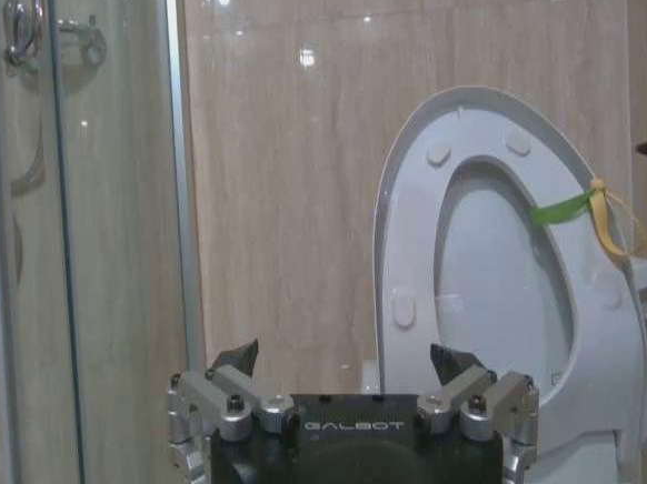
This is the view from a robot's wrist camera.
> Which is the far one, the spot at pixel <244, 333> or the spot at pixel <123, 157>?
spot at pixel <244, 333>
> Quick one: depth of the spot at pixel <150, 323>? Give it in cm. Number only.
78.1
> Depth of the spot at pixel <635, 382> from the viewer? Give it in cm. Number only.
47.4
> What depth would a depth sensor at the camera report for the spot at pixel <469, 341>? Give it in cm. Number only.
58.0
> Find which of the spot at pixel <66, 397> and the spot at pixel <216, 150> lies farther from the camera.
spot at pixel <216, 150>
